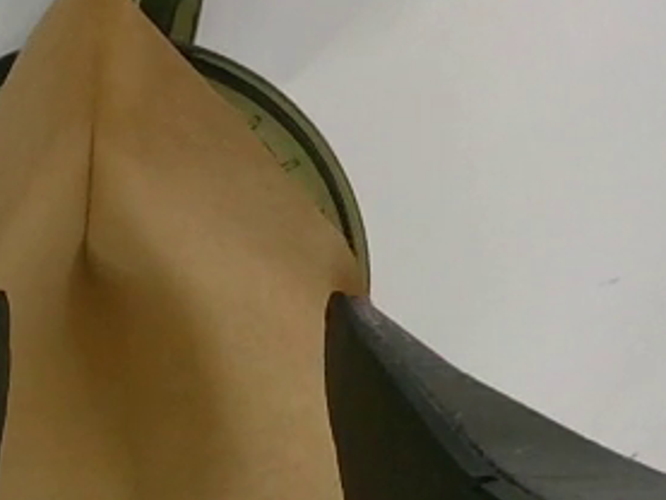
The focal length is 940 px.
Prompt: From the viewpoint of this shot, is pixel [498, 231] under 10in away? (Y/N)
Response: N

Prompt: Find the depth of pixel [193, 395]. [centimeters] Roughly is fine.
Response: 19

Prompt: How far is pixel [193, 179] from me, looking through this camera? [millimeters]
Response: 165

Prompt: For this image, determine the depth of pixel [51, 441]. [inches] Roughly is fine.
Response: 7

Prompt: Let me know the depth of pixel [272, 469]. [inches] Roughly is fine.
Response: 7

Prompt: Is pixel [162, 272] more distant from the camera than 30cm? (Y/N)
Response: N

